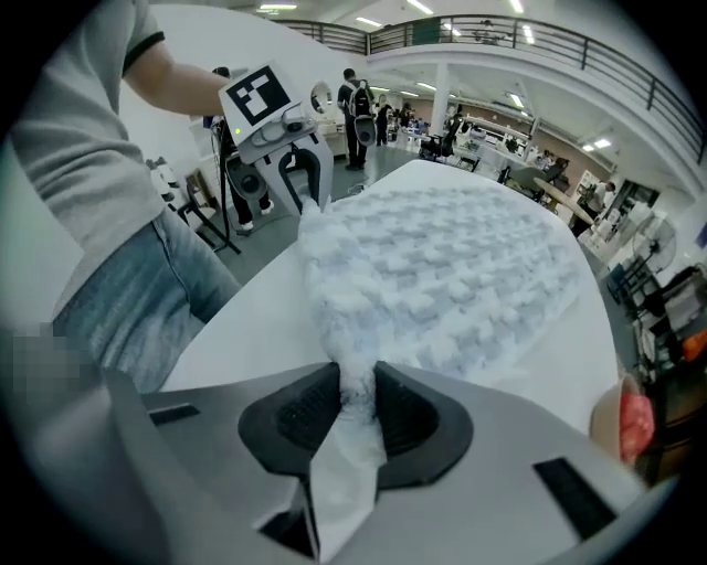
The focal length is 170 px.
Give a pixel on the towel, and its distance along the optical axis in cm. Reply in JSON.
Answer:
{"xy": [442, 264], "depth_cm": 19.0}

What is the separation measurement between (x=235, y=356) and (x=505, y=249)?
380 mm

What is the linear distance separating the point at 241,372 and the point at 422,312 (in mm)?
185

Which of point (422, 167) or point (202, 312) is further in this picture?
point (422, 167)

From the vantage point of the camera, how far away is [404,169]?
1.387 feet

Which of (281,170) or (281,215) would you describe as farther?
(281,215)

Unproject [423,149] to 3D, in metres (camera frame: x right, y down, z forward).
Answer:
(1.546, -2.937, 3.042)

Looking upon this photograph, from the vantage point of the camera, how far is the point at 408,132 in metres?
3.58

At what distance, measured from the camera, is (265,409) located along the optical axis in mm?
48

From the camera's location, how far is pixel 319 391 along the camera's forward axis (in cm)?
7.7

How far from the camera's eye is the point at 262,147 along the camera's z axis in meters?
0.16

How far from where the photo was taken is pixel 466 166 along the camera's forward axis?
10.188ft

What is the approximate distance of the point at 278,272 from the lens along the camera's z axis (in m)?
0.20

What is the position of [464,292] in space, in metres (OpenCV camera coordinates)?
(0.120, 0.015, 0.164)

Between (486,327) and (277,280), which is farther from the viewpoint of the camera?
(277,280)

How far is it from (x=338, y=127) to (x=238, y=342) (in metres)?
3.65

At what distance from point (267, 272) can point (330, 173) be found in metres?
0.16

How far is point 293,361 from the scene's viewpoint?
13.8 cm
